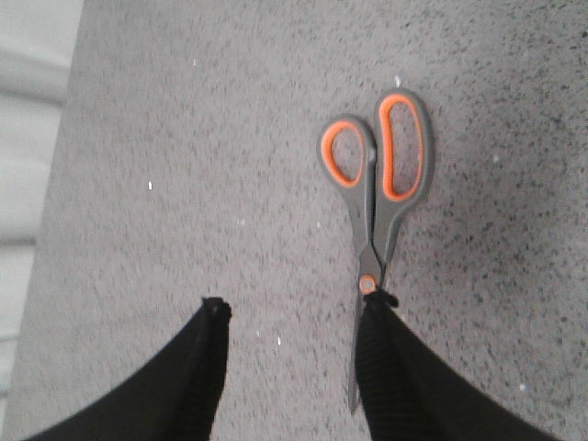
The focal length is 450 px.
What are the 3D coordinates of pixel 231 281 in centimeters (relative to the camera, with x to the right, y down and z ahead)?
(-4.9, 6.2, 35.2)

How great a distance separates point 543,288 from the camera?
0.23 metres

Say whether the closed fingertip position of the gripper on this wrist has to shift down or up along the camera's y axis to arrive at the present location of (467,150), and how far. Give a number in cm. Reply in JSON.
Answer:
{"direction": "up", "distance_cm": 6.3}

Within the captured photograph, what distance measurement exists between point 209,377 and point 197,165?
305mm

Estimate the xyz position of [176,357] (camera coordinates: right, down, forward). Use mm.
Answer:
(-21, 28, 83)

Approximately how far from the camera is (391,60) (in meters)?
0.29

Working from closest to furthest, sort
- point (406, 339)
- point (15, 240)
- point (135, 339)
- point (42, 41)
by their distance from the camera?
point (406, 339) → point (135, 339) → point (42, 41) → point (15, 240)

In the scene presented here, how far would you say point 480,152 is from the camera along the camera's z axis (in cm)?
25.6

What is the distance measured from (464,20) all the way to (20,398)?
573mm

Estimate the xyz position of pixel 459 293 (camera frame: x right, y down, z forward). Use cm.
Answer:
(9.3, 5.1, 25.6)

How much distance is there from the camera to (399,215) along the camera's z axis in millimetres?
271

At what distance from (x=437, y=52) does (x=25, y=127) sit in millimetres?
414

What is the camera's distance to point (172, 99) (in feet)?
1.33

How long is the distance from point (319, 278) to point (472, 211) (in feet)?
0.36

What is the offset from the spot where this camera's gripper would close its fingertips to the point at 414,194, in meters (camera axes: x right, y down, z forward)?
(0.071, -0.038, 0.149)

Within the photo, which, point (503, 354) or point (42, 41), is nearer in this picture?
point (503, 354)

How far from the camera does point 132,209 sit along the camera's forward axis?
0.42m

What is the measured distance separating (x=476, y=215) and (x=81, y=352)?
39.5 centimetres

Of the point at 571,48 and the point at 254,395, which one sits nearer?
the point at 571,48

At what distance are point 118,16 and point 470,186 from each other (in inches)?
15.16

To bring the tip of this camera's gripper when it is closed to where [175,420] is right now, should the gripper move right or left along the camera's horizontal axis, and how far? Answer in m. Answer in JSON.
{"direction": "left", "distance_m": 0.017}

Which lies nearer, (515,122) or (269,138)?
(515,122)

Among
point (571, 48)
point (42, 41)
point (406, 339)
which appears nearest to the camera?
point (406, 339)

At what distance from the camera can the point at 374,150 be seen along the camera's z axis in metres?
0.29

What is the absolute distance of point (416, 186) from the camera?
0.27 meters

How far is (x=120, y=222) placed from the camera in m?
0.43

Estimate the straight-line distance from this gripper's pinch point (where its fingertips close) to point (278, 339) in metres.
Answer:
0.22
